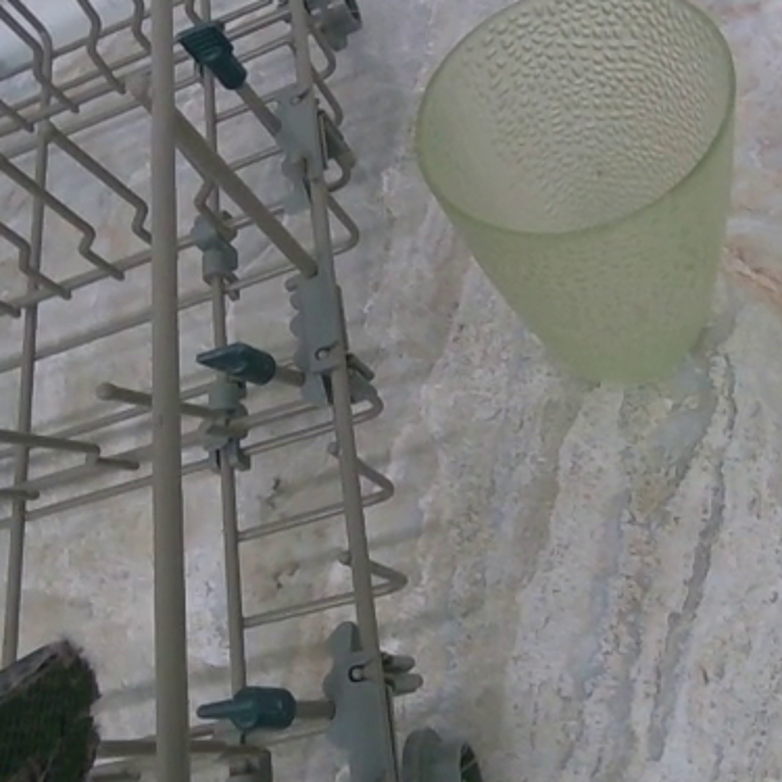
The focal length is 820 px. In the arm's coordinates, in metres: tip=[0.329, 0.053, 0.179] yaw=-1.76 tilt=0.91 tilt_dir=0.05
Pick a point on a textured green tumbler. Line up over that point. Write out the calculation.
Textured green tumbler: pixel (587, 159)
Going straight down, the gripper lands at: (648, 727)
Offset right in the image ≈ 0.000 m
Offset up in the image ≈ 0.168 m
Image right, in the arm's axes = (cos(yaw), sin(yaw)) = (cos(-1.76), sin(-1.76)) = (-0.188, -0.982)
Image up, in the arm's axes = (-sin(yaw), cos(yaw)) = (0.982, -0.188)
Move = offset right * image right + offset up * image up = 0.000 * (-0.188, -0.982) + 0.168 * (0.982, -0.188) = (0.165, -0.032) m
Target = tip + move = (0.329, 0.053) + (0.165, -0.032) = (0.494, 0.021) m
Length of the move = sqrt(0.165^2 + (-0.032)^2) = 0.168 m
Lined up already (within 0.02 m)? 0.168 >= 0.02, so no
